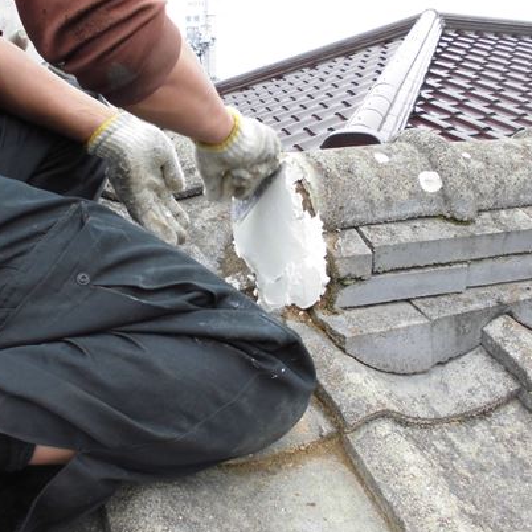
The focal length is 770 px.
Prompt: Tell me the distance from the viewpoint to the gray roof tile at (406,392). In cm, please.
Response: 98.4 cm

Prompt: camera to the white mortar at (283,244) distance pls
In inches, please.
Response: 41.7 in

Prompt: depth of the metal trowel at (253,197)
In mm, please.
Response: 1085 mm

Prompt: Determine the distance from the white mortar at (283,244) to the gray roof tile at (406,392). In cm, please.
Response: 25.4 cm

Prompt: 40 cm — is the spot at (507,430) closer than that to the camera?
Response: no

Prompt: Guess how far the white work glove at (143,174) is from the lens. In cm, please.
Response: 102.8 cm

